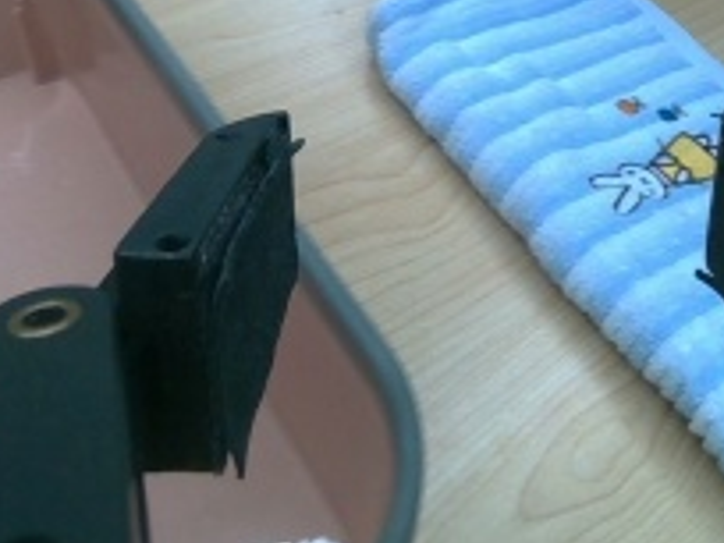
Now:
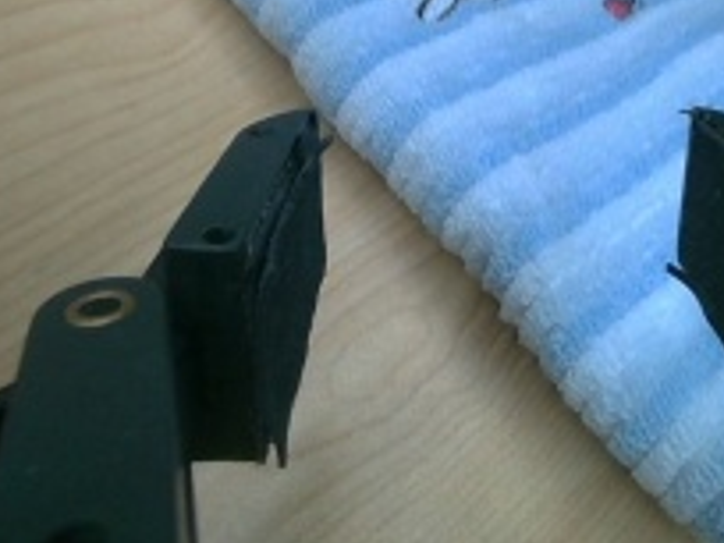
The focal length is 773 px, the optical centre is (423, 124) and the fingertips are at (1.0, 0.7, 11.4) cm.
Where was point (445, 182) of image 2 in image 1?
[649, 332]
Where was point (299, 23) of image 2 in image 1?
[537, 212]
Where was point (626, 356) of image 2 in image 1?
out of view
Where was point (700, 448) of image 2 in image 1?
out of view
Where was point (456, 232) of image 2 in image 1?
[657, 367]
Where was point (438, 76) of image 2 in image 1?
[636, 256]
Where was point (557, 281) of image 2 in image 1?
out of view
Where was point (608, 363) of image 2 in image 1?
out of view
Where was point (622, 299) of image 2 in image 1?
out of view
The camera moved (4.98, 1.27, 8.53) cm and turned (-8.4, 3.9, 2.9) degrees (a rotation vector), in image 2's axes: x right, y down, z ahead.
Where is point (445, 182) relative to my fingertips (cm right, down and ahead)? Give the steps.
In image 1: (649, 332)
Lens distortion: small
With the camera's turn undone = (649, 332) rotated by (8.4, -3.9, -2.9) degrees = (595, 202)
Shift in x = 595 - 445 = 150 px
Pixels from centre = 595 - 423 = 172 px
Depth = (focal length × move right - pixels from centre × move ahead) / shift = (773 × 4.98 - 172 × 8.53) / 150 = (3849.54 - 1467.16) / 150 = 2382.38 / 150 = 15.9 cm
Right of the camera = (x - centre x) × depth / focal length = (445 - 423) × 15.9 / 773 = 0.5 cm
Down from the camera = (y - centre y) × depth / focal length = (182 - 124) × 15.9 / 773 = 1.2 cm
From the fingertips = (right, down, depth) - fingertips = (0.5, 1.2, 15.9) - (1.0, 0.7, 11.4) = (-0.5, 0.5, 4.5) cm
Is that point where the fingertips would close? no
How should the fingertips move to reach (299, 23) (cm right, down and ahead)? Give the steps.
In image 1: (537, 212)
Lens distortion: small
With the camera's turn undone = (537, 212) rotated by (8.4, -3.9, -2.9) degrees = (485, 94)
Shift in x = 485 - 299 = 186 px
Pixels from centre = 485 - 423 = 62 px
Depth = (focal length × move right - pixels from centre × move ahead) / shift = (773 × 4.98 - 62 × 8.53) / 186 = (3849.54 - 528.86) / 186 = 3320.68 / 186 = 17.9 cm
Right of the camera = (x - centre x) × depth / focal length = (299 - 423) × 17.9 / 773 = -2.9 cm
Down from the camera = (y - centre y) × depth / focal length = (23 - 124) × 17.9 / 773 = -2.3 cm
From the fingertips = (right, down, depth) - fingertips = (-2.9, -2.3, 17.9) - (1.0, 0.7, 11.4) = (-3.9, -3.0, 6.5) cm
Is that point where the fingertips would close? no
